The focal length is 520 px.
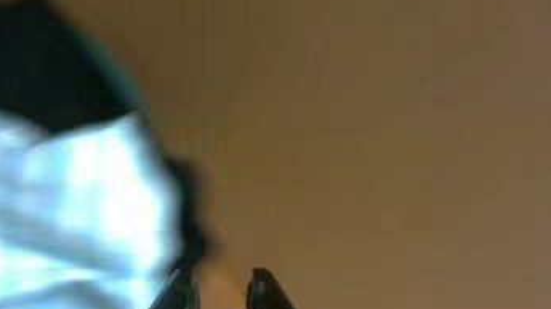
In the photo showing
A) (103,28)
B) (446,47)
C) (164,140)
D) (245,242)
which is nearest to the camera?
(446,47)

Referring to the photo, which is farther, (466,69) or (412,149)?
(412,149)

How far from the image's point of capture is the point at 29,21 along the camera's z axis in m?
0.223

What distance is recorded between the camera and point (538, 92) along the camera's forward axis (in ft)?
0.941

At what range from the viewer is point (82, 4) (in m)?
0.302

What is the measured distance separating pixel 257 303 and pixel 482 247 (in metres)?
0.327

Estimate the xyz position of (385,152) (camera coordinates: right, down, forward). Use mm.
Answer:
(68, -2, 334)

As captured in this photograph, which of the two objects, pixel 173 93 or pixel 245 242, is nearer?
pixel 173 93

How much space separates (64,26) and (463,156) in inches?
9.38

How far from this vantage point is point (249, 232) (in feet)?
1.350

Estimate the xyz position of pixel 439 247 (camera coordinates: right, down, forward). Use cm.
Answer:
(11.3, 6.4, 38.0)

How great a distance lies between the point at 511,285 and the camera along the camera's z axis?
0.391 m

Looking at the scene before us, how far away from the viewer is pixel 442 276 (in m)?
0.399

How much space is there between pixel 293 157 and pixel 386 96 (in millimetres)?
78

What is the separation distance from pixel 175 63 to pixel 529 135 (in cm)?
21.1

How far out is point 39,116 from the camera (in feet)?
0.765

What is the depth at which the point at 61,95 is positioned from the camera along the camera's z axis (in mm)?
241

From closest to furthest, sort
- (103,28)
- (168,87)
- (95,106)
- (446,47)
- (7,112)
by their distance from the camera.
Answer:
(7,112)
(95,106)
(446,47)
(103,28)
(168,87)

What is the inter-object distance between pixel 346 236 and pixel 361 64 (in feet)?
0.477

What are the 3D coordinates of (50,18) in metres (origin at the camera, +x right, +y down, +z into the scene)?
(-0.106, -0.063, 0.231)

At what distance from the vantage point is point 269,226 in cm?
40.3

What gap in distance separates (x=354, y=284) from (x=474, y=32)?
0.230m

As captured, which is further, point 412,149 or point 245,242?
point 245,242
